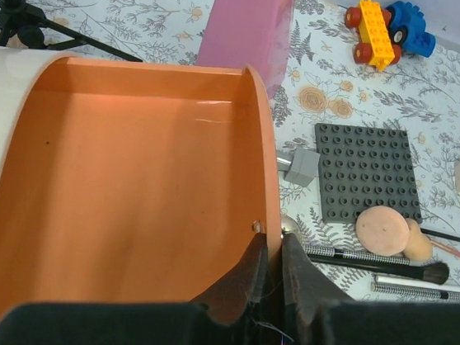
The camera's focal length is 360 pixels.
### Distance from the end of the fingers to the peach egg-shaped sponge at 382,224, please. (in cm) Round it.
I'd put it at 27 cm.

